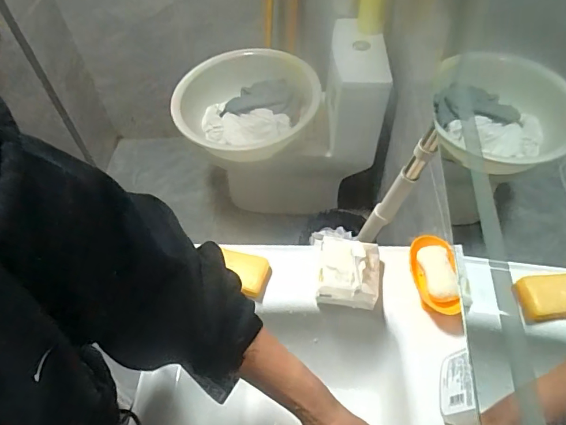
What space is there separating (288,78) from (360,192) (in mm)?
526

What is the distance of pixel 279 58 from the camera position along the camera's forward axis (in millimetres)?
1476

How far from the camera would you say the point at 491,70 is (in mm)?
1365

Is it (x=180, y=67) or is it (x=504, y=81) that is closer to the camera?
(x=504, y=81)

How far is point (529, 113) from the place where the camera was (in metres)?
1.373

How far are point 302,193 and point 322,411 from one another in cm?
118.9

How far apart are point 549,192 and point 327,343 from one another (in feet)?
4.586

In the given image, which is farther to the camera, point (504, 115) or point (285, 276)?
point (504, 115)

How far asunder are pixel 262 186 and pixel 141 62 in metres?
0.783

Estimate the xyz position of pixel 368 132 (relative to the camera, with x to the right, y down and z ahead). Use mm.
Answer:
(274, -256, 1386)

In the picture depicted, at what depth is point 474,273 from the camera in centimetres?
67.1

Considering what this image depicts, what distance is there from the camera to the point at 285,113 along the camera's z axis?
137.6cm

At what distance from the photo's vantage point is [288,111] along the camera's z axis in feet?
4.513

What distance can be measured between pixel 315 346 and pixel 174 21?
153.1 cm

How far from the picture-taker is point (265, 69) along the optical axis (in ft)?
4.955

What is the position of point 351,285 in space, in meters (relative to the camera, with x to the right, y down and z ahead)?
(0.101, 0.107, 0.632)

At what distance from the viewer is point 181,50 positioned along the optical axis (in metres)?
1.816

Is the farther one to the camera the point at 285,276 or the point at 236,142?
the point at 236,142

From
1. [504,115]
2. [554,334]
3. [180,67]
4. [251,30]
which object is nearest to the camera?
[554,334]

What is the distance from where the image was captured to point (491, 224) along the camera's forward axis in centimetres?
145.6

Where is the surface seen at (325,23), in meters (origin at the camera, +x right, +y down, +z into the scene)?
(0.145, -0.641, 1.468)

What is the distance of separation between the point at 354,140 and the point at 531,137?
0.534m

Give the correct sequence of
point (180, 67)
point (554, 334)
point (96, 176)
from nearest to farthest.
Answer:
point (96, 176) < point (554, 334) < point (180, 67)
